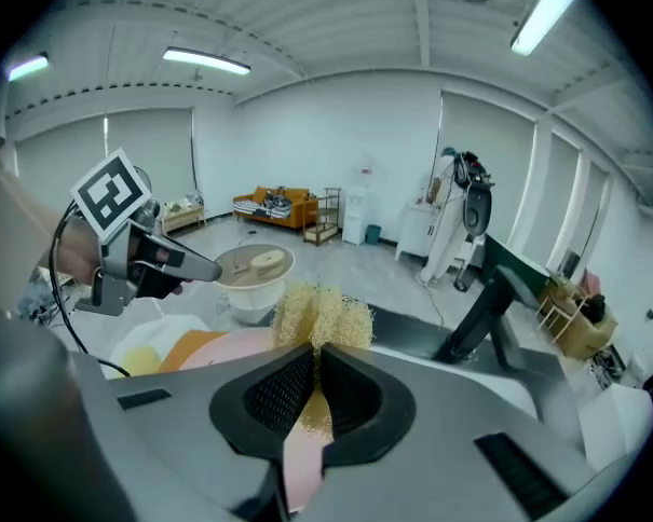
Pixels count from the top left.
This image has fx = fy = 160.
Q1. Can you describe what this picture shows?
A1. A fisheye view from a gripper holding a yellowish, porous sponge-like object in a white room, with another gripper bearing a black and white square marker on the left and an orange sofa in the background.

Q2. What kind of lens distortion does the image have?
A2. Fisheye distortion, with dark corners

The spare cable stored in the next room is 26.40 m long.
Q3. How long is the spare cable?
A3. 26.40 m

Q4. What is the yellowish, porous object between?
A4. The black gripper jaws

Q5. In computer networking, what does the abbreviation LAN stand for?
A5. Local area network

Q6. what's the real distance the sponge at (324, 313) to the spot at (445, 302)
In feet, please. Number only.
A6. 6.1

